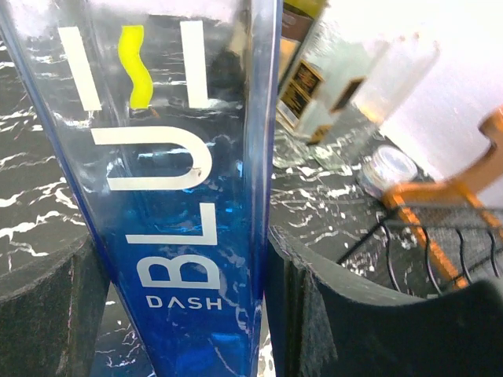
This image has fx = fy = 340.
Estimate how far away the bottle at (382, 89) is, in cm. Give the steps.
True size ≈ 20.2 cm
Opposite edges: (321, 165), (426, 37)
Size in the image = √((426 - 321)² + (165 - 37)²) = 166 px
Depth = focal length × true size / size in the image = 340 × 20.2 / 166 = 41.4 cm
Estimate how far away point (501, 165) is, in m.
0.463
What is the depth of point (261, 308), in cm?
13.0
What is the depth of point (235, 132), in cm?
8.2
